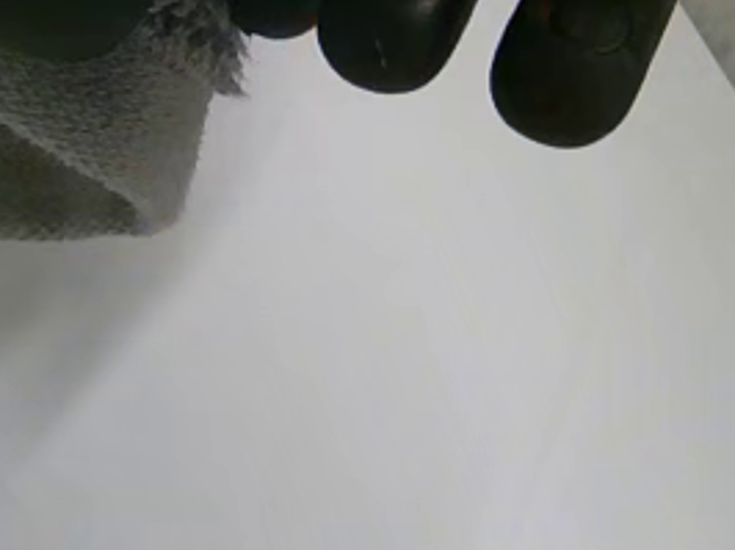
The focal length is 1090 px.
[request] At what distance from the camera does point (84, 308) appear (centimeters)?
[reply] 24.2
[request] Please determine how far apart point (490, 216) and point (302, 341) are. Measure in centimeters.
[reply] 11.8
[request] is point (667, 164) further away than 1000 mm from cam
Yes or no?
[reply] no
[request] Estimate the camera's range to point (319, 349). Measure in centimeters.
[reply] 30.1
